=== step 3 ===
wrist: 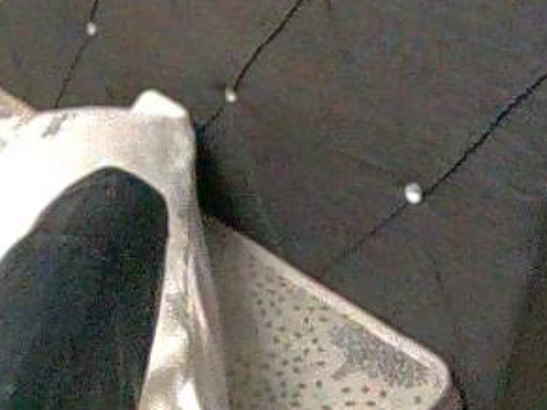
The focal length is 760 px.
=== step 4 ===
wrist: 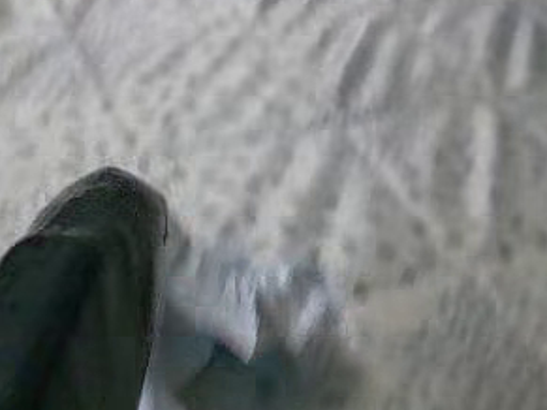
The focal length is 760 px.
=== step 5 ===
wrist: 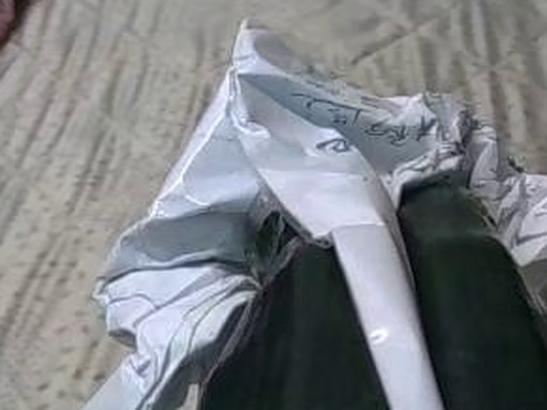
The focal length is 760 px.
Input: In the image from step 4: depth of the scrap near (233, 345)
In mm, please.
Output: 195 millimetres.
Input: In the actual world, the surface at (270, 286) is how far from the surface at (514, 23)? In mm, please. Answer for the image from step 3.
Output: 370 millimetres.
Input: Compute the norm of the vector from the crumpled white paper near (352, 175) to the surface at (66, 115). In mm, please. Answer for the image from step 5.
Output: 666 millimetres.
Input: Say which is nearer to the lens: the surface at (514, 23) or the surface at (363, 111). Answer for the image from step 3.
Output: The surface at (514, 23).
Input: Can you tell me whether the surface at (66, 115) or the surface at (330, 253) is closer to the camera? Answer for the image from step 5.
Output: The surface at (330, 253).
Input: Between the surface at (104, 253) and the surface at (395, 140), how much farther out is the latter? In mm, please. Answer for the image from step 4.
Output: 284 millimetres.
